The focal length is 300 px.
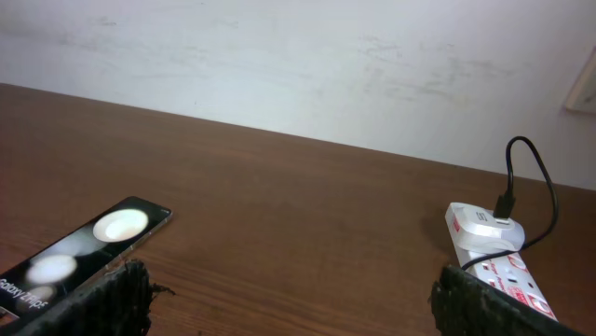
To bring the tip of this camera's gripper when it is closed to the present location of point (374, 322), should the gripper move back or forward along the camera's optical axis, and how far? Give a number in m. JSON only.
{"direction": "forward", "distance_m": 0.183}

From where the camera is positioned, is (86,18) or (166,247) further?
(86,18)

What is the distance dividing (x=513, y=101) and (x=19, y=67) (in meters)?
1.071

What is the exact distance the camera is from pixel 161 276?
30.0 cm

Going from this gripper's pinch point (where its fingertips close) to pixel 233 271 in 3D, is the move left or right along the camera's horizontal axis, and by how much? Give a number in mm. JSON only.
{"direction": "left", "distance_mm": 64}

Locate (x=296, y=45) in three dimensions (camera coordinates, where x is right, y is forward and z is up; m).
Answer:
(0.002, 0.565, 0.228)

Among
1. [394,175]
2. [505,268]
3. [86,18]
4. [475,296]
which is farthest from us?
[86,18]

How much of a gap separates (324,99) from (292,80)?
7.2cm

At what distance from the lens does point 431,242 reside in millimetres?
385

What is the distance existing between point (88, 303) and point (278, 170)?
1.445 ft

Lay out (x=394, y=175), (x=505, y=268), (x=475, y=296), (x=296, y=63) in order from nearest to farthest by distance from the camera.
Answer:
(x=475, y=296) → (x=505, y=268) → (x=394, y=175) → (x=296, y=63)

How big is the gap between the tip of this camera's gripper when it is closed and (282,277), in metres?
0.232

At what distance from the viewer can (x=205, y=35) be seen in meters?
0.593

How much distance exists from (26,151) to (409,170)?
0.650 metres

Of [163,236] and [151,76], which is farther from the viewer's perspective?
[151,76]

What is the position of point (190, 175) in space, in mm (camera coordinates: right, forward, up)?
(-163, 470, -12)

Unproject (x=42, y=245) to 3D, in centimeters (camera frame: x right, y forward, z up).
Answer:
(-27.0, 31.9, -8.4)

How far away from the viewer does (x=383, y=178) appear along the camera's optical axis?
520 mm

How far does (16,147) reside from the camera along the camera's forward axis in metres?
0.495

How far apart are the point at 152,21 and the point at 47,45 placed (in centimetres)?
28.0

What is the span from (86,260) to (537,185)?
2.318 ft

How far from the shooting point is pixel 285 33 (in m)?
0.561

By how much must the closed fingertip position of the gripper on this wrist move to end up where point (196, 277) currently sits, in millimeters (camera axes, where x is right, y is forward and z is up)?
(-99, 208, -76)

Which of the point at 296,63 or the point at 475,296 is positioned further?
the point at 296,63

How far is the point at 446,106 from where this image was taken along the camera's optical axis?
1.824 ft

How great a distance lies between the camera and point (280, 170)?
509 mm

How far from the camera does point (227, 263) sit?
0.322 meters
